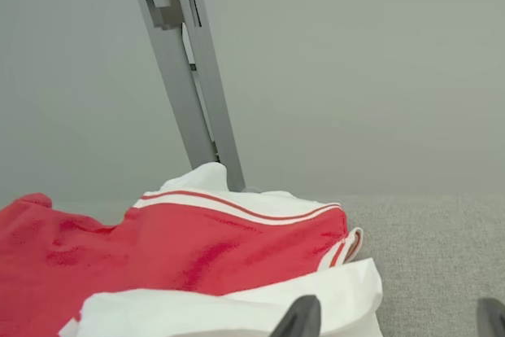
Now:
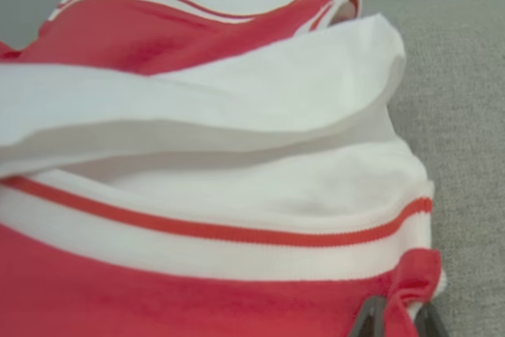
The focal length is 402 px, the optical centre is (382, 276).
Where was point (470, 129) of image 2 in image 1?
[428, 325]
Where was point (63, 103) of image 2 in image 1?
[185, 316]
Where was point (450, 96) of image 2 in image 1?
[417, 298]
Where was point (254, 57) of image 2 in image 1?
[295, 281]
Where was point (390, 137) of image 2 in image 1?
[375, 334]
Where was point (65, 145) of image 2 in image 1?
out of view
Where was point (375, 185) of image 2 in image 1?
out of view
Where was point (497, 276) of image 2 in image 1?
out of view
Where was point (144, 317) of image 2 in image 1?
out of view
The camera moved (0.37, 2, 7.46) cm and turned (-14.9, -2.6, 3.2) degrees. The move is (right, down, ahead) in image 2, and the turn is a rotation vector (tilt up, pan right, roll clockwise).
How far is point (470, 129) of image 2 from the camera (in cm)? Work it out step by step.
Match in image 1: (428, 325)
Lens distortion: small
With the camera's turn undone = (428, 325) rotated by (14.9, 2.6, -3.2) degrees = (447, 217)
Disparity in y = 217 - 129 = 88 px
Pixels from centre = 217 - 276 = -59 px
Depth = (focal length * move down - pixels from centre * move ahead) / disparity = (402 * 2 - (-59) * 7.46) / 88 = (804 - (-440.14)) / 88 = 1244.14 / 88 = 14.1 cm
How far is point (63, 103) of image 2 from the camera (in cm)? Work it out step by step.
Match in image 1: (185, 316)
Lens distortion: too large to triangulate
Estimated depth: about 9.7 cm
